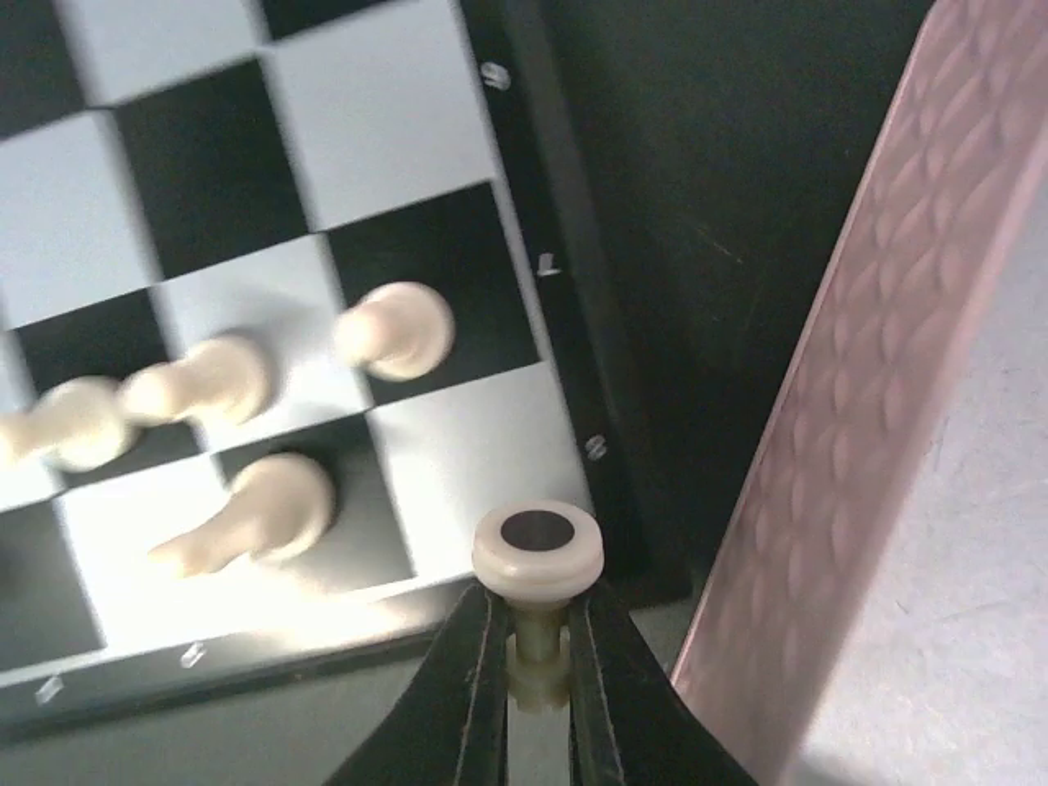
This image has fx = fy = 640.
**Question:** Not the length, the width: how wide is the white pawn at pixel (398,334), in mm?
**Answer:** About 15 mm.

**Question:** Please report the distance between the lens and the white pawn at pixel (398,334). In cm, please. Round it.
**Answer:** About 9 cm.

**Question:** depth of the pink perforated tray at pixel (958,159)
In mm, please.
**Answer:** About 82 mm.

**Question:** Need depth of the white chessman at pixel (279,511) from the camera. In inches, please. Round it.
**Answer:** About 4 in.

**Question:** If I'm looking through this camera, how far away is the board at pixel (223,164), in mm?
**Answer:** About 109 mm.

